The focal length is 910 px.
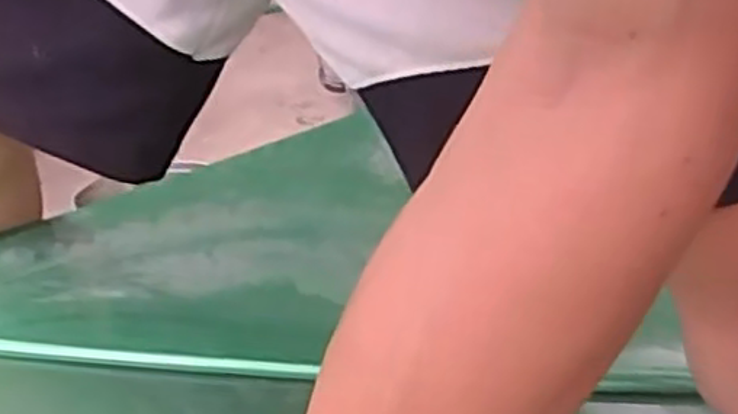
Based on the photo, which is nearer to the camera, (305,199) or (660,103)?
(660,103)

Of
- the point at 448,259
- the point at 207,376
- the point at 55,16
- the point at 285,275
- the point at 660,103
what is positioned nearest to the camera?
the point at 660,103

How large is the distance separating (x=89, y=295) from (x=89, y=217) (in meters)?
0.118

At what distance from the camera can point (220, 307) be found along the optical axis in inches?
27.78

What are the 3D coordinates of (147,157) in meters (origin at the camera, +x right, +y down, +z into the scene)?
(-0.138, -0.029, 0.617)

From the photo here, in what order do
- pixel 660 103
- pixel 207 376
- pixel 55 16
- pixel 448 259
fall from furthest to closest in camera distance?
1. pixel 207 376
2. pixel 55 16
3. pixel 448 259
4. pixel 660 103

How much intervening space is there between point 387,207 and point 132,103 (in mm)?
264

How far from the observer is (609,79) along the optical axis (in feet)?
0.774

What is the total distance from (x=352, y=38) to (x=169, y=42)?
14.3cm

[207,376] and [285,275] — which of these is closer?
[207,376]

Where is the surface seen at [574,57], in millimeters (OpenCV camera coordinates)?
(55, -40, 242)

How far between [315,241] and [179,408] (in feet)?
0.669

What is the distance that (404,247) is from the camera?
0.923 feet

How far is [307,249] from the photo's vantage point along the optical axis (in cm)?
75.6

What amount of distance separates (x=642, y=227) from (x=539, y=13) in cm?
6.5

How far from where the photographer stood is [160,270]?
0.748m

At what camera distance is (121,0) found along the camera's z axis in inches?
20.87

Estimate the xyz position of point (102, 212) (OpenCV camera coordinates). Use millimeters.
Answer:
(-223, 8, 826)

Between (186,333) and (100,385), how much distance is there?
0.240ft

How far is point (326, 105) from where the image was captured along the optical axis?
1.947 m

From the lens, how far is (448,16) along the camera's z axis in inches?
16.04

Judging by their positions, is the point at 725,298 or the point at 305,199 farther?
the point at 305,199

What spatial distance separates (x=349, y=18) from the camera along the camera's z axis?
443mm
